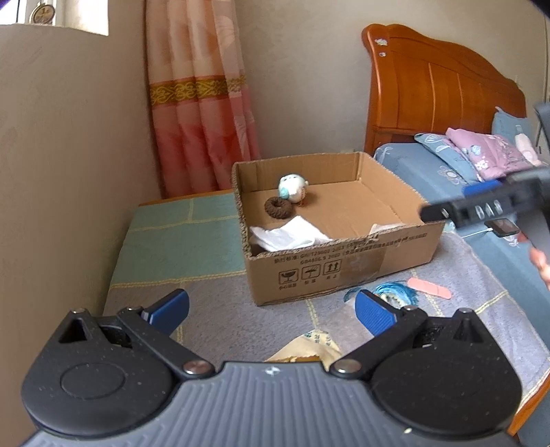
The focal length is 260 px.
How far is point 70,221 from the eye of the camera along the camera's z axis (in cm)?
24.4

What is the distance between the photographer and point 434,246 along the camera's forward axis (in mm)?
293

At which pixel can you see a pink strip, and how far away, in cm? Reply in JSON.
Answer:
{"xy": [429, 288], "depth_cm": 28.4}

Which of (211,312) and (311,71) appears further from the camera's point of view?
(311,71)

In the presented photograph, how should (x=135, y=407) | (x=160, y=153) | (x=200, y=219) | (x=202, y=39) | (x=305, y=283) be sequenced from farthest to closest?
(x=160, y=153), (x=202, y=39), (x=200, y=219), (x=305, y=283), (x=135, y=407)

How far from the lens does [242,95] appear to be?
78.0cm

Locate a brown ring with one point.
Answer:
[277, 208]

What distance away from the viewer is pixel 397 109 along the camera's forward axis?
3.290 ft

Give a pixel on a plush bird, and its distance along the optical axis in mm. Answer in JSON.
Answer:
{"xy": [293, 187], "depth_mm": 395}

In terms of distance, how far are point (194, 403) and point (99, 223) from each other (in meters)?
0.372

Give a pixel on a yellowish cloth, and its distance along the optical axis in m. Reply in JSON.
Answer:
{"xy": [309, 347], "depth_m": 0.215}

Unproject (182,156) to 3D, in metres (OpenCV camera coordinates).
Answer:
(-0.269, -0.225, 0.718)

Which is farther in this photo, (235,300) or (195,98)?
(195,98)

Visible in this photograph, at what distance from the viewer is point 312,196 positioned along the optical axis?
0.447 meters

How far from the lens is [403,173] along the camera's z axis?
3.040 feet

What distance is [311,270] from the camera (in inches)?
10.24

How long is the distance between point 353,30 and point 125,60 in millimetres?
1041

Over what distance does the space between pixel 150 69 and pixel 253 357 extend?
2.440ft

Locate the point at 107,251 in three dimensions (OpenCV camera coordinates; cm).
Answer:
(-25.3, 3.1, 33.6)

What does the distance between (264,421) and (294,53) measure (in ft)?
4.064

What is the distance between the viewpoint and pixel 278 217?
38.9 centimetres
